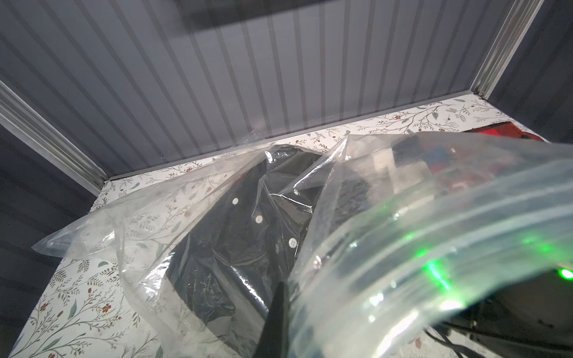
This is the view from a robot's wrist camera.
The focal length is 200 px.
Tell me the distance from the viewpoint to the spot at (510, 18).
48.9 centimeters
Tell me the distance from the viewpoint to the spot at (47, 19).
36.1 centimeters
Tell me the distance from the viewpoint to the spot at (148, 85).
45.9 centimeters
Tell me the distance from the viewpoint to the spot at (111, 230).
44.5 centimeters
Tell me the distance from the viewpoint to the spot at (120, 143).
54.2 centimeters
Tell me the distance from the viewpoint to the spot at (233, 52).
44.3 centimeters
